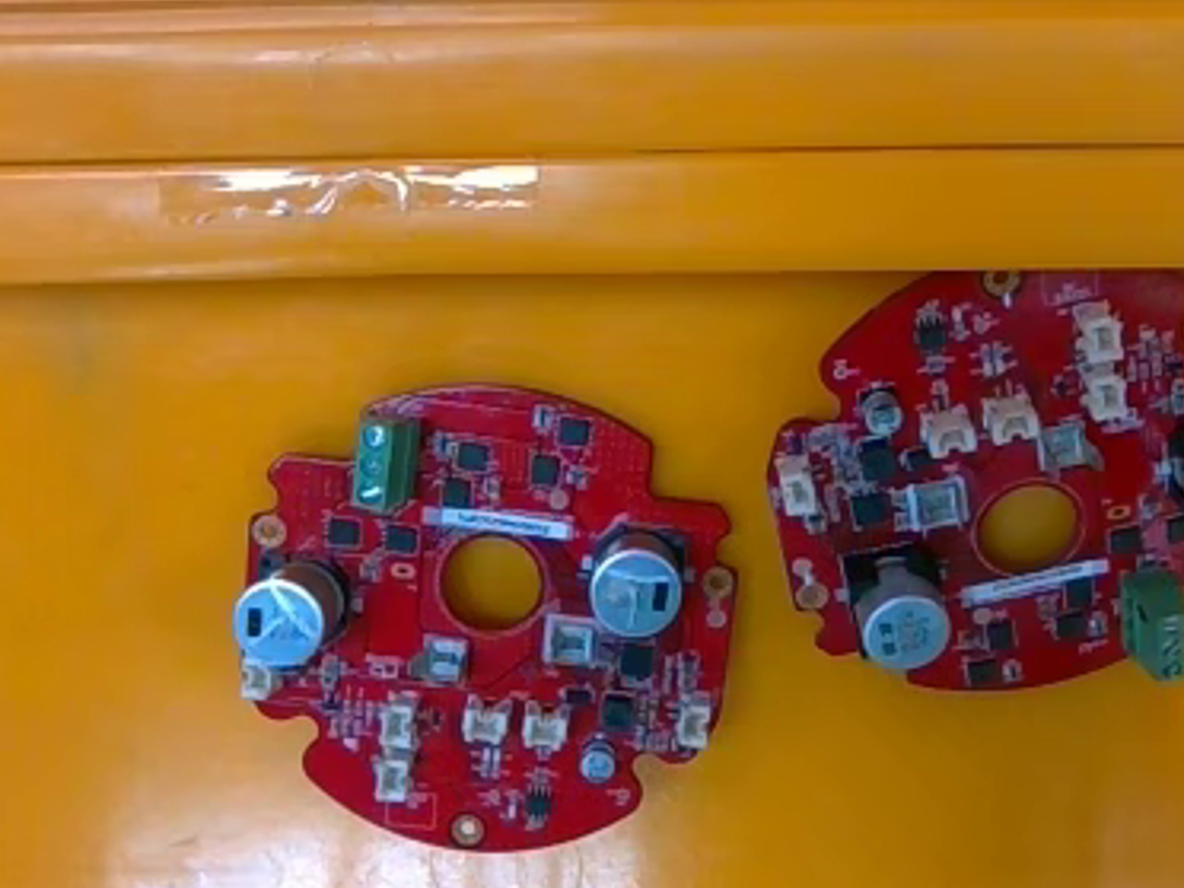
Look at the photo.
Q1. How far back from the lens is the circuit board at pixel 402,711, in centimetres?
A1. 23.6 centimetres

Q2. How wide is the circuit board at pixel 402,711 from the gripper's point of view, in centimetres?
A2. 8.8 centimetres

